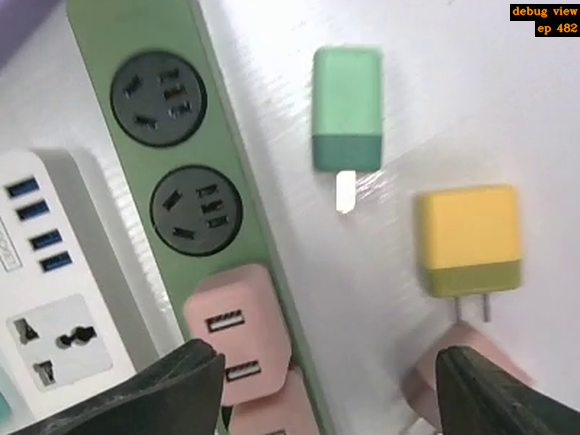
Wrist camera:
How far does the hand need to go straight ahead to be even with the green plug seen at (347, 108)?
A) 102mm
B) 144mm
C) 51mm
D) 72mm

A

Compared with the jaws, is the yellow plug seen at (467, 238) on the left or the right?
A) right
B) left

A

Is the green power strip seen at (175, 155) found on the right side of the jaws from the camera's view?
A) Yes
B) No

B

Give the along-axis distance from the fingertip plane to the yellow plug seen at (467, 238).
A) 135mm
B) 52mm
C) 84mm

C

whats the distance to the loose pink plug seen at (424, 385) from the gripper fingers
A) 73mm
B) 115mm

B

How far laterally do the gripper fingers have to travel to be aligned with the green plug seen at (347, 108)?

6mm to the right.

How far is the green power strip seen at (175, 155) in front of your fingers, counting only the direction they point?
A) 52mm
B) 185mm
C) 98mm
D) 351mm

C

